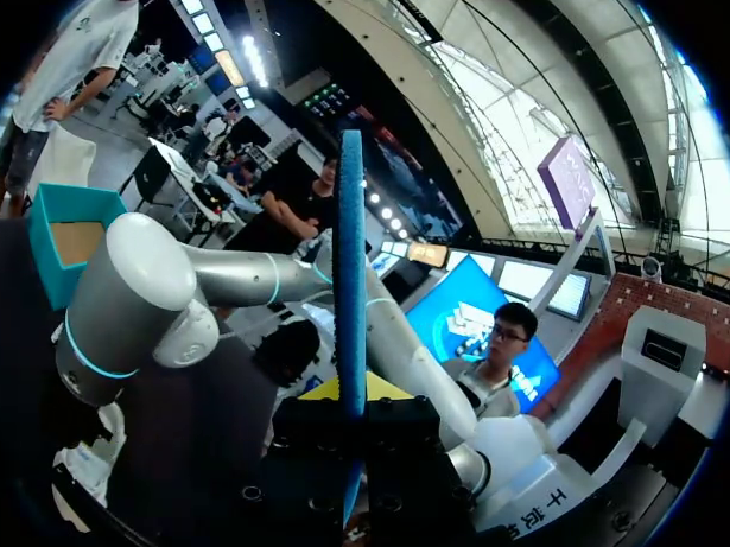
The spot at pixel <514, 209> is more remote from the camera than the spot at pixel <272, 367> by 3.9 m.
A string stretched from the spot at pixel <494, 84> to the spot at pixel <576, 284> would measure 4.0 m.
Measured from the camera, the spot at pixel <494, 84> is 3.4 m away.
